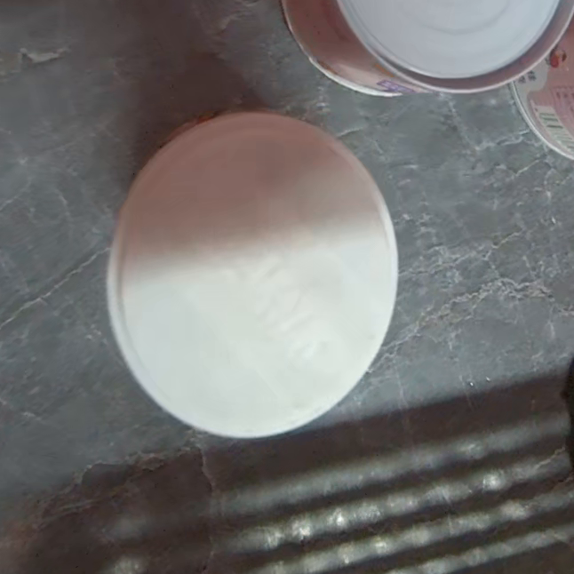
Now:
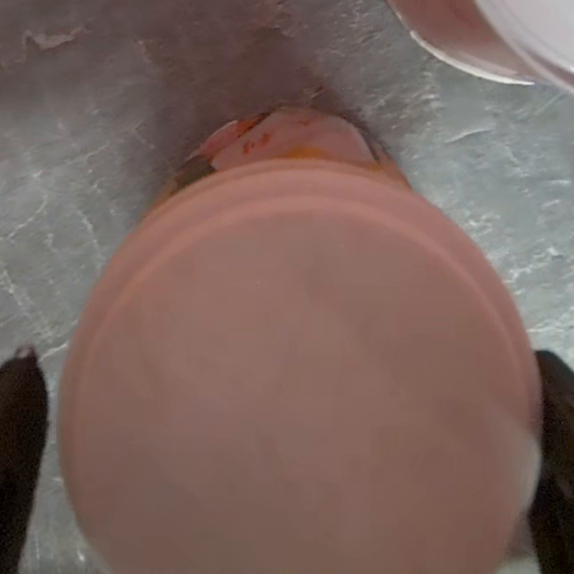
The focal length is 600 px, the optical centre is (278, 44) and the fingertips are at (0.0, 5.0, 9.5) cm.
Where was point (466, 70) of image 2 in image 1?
[347, 85]
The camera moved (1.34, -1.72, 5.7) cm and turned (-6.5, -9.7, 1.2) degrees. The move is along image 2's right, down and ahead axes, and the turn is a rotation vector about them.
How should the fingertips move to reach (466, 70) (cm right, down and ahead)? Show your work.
In image 1: (347, 85)
Lens distortion: small
Without the rotation = (347, 85) rotated by (6.5, 9.7, -1.2) degrees = (453, 14)
Shift in y = 14 - 70 = -56 px
Pixels from centre = 14 - 44 = -30 px
Depth = (focal length · move down - pixels from centre · move ahead) / shift = (600 · (-1.72) - (-30) · 5.7) / (-56) = (-1032 - (-171)) / (-56) = -861 / (-56) = 15.4 cm
Right of the camera = (x - centre x) · depth / focal length = (466 - 278) · 15.4 / 600 = 4.8 cm
Down from the camera = (y - centre y) · depth / focal length = (70 - 44) · 15.4 / 600 = 0.7 cm
Offset = (right, down, depth) - fingertips = (4.8, 0.7, 15.4) - (0.0, 5.0, 9.5) = (4.8, -4.3, 5.9) cm
Between the fingers? no
